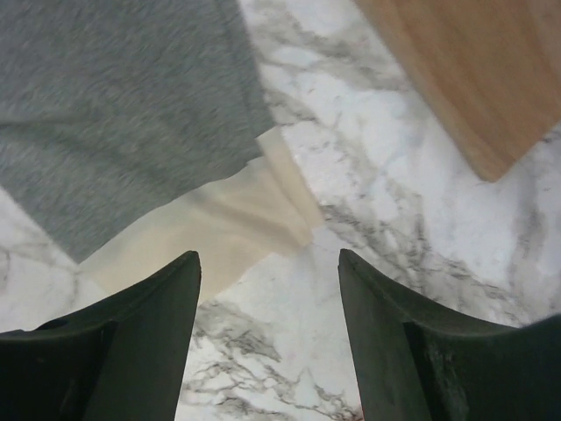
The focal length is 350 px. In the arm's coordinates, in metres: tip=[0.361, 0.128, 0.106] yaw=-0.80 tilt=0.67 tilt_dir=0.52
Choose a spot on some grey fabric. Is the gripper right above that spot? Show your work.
Grey fabric: pixel (133, 105)
Where the gripper would land: (248, 213)
Gap right in the image: about -0.067 m
Gap up in the image: about 0.070 m
Image right, in the arm's axes = (cos(yaw), sin(yaw)) = (cos(-0.80), sin(-0.80)) = (0.697, -0.717)
Image up, in the arm's axes = (-sin(yaw), cos(yaw)) = (0.717, 0.697)
Move = gap right * image right + gap up * image up = -0.067 * (0.697, -0.717) + 0.070 * (0.717, 0.697) = (0.003, 0.097) m
New position = tip + move = (0.361, 0.128) + (0.003, 0.097) = (0.364, 0.225) m
Length of the move = sqrt(0.003^2 + 0.097^2) = 0.097 m
Lined up (within 0.02 m)? 0.097 >= 0.02, so no
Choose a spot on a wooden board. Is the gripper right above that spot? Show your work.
Wooden board: pixel (482, 59)
Where the gripper would land: (248, 213)
Gap right in the image: about 0.155 m
Gap up in the image: about 0.099 m
Image right, in the arm's axes = (cos(yaw), sin(yaw)) = (cos(-0.80), sin(-0.80)) = (0.697, -0.717)
Image up, in the arm's axes = (-sin(yaw), cos(yaw)) = (0.717, 0.697)
Move = gap right * image right + gap up * image up = 0.155 * (0.697, -0.717) + 0.099 * (0.717, 0.697) = (0.179, -0.042) m
New position = tip + move = (0.361, 0.128) + (0.179, -0.042) = (0.540, 0.086) m
Length of the move = sqrt(0.179^2 + (-0.042)^2) = 0.184 m
Lined up (within 0.02 m)? 0.184 >= 0.02, so no
